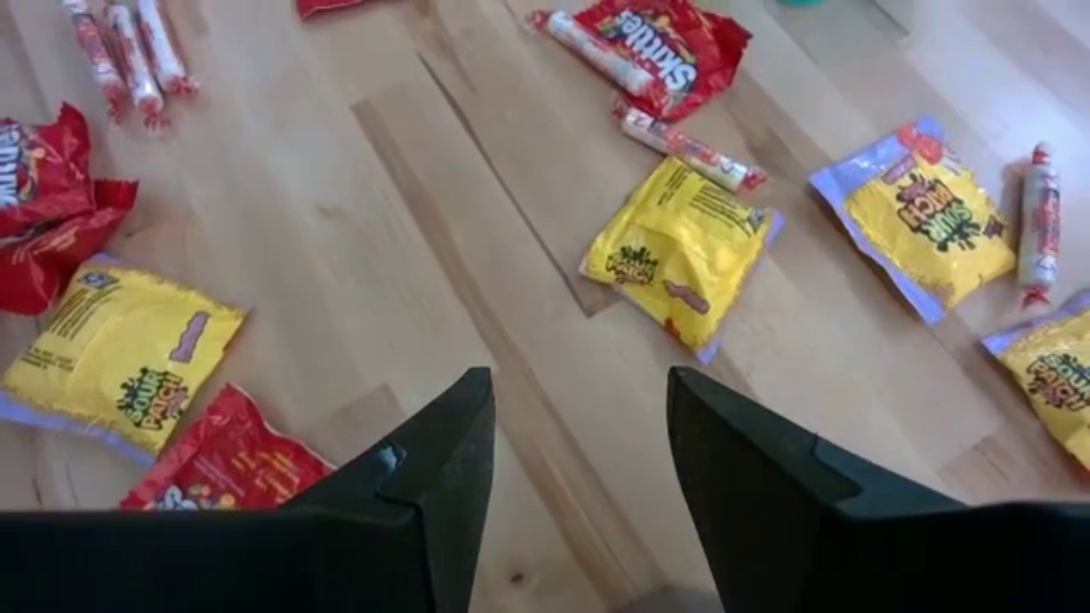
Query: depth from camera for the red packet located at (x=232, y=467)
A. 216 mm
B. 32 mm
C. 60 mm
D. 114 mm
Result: A
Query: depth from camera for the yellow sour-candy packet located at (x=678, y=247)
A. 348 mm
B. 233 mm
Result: B
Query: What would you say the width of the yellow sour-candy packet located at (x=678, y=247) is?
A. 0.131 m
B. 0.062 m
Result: B
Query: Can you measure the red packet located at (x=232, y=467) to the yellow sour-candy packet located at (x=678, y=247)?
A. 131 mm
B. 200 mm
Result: B
